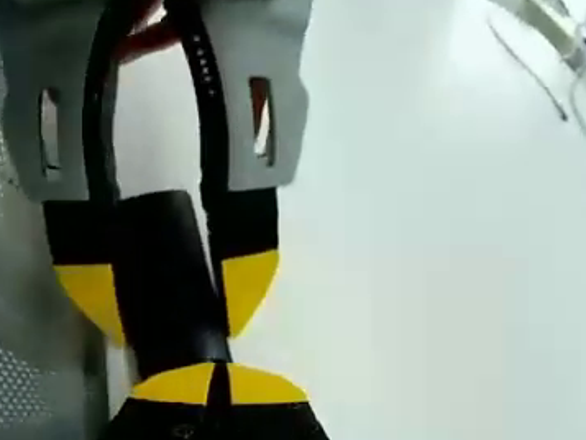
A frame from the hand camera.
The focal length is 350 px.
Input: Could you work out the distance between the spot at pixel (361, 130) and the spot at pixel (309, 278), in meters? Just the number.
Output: 0.121
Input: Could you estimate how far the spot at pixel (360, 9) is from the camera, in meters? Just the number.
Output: 0.364
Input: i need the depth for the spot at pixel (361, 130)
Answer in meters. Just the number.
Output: 0.241
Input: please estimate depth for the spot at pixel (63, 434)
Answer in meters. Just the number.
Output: 0.111
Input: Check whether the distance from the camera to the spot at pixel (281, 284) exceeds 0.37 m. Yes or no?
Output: No.
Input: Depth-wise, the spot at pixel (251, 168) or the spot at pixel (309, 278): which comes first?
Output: spot at pixel (251, 168)
